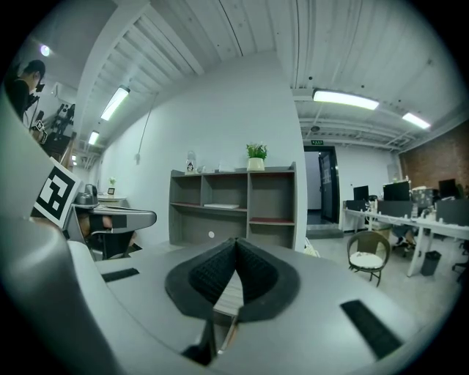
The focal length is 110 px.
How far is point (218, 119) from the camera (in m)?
0.86
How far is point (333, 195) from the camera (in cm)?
262.5
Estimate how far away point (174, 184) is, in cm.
81.9
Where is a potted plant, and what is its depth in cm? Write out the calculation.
Pixel: (256, 151)
Endpoints: (256, 143), (256, 170)
Span in the image = 170 - 143 = 27 px
True span: about 15.0 cm
Distance from the camera = focal length * true span / span in the image = 110 * 15.0 / 27 = 61.1 cm
